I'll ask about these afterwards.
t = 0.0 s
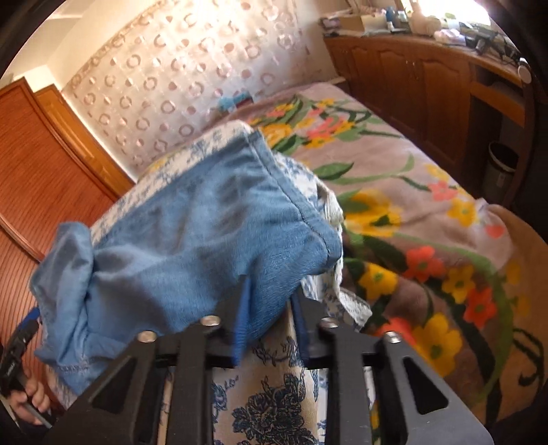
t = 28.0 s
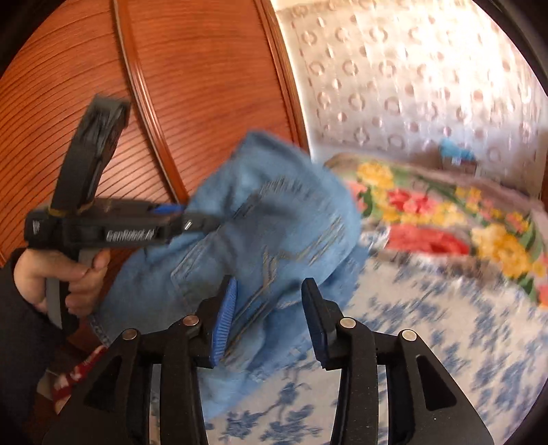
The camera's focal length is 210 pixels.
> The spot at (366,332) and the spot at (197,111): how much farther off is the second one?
approximately 54.5 cm
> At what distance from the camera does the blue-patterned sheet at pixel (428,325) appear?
approximately 15.2 cm
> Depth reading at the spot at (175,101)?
approximately 54.9 cm
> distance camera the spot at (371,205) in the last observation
approximately 76.6 cm
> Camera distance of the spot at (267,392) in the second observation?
approximately 15.6 cm
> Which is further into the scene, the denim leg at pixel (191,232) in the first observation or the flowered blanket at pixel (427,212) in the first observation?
the flowered blanket
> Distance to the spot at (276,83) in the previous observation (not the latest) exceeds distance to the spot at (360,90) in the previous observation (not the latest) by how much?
approximately 21.6 cm
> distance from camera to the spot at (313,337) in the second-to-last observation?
approximately 7.0 cm
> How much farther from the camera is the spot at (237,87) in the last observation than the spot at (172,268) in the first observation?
55.8 cm
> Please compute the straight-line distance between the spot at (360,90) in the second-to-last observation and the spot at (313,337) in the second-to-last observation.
approximately 193.6 cm
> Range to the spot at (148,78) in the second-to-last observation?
approximately 133.1 cm
